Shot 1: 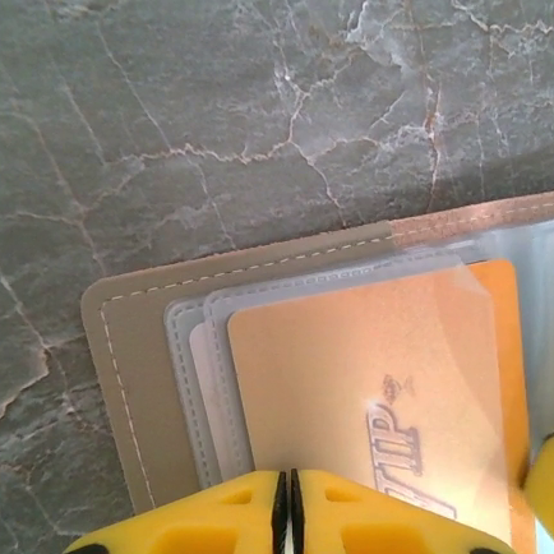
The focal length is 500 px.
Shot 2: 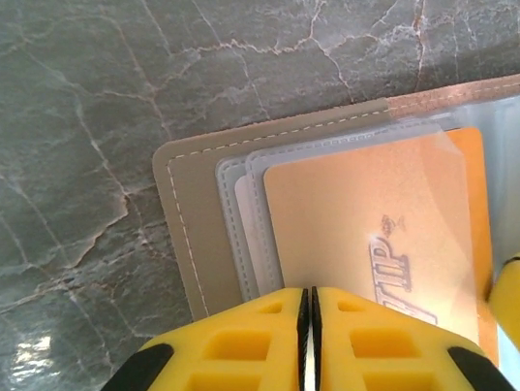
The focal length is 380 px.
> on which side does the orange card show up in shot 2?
right
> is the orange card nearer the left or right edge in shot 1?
right
